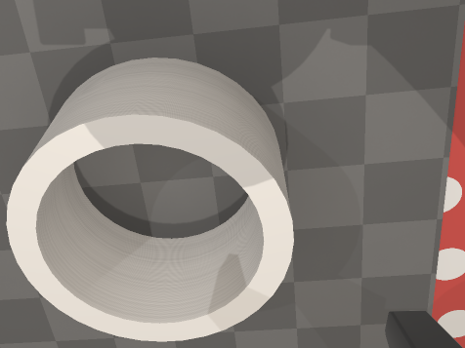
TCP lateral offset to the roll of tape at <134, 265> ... Left by 1.8 cm.
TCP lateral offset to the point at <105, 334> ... Left by 3.9 cm.
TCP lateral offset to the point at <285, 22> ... Right by 3.9 cm.
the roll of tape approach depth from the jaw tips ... 9.3 cm.
